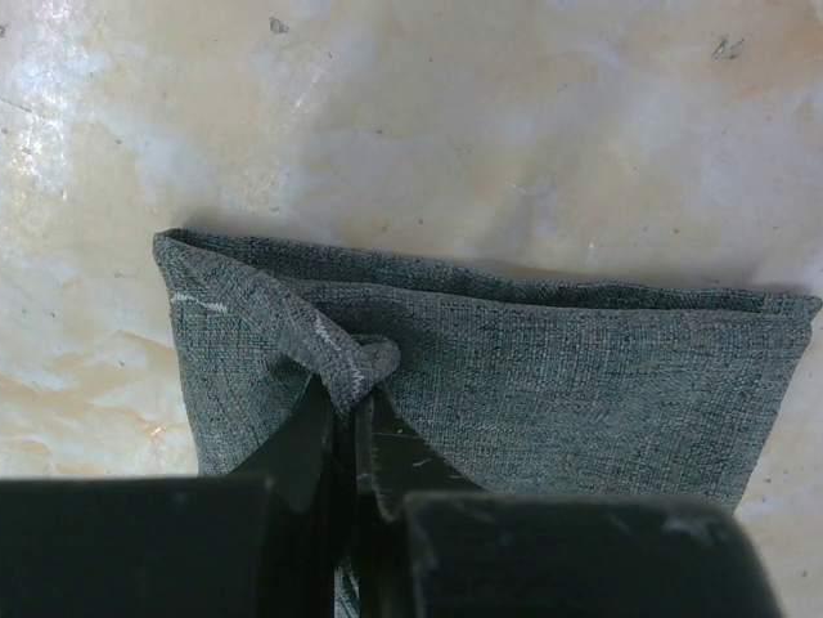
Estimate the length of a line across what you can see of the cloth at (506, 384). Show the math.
True size ≈ 16.9 cm
Edge pixels: (178, 350), (775, 413)
Apparent size = √((775 − 178)² + (413 − 350)²) = 600 px
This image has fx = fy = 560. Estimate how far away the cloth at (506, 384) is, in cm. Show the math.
Distance = focal length × true size / apparent size = 560 × 16.9 / 600 = 15.8 cm
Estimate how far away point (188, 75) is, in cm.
12.9
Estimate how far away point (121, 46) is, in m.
0.127
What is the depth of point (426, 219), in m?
0.142
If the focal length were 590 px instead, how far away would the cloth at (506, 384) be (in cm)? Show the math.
Distance = focal length × true size / apparent size = 590 × 16.9 / 600 = 16.6 cm
